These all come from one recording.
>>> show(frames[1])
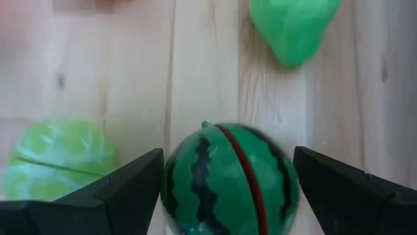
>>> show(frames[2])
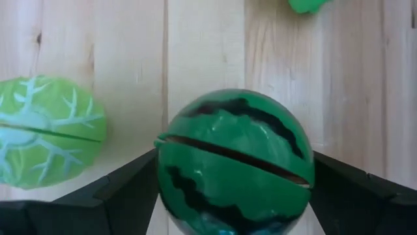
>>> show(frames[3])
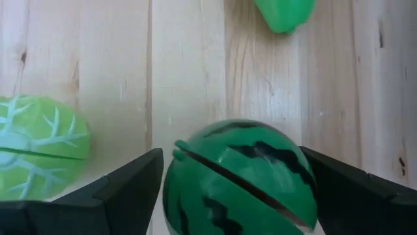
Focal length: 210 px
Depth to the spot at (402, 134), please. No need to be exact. Approx. 120 mm
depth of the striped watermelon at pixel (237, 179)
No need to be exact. Approx. 64 mm
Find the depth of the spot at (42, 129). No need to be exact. Approx. 86 mm
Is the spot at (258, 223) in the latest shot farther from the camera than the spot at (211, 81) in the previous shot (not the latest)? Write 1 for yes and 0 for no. 0
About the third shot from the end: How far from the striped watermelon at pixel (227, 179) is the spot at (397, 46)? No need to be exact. Approx. 143 mm
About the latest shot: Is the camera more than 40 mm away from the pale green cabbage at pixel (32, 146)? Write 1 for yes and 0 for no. 1
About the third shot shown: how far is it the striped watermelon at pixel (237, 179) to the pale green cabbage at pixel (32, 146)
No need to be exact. Approx. 80 mm
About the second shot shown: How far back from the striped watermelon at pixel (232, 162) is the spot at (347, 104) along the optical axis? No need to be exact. Approx. 49 mm
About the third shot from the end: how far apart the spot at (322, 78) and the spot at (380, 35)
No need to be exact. Approx. 47 mm
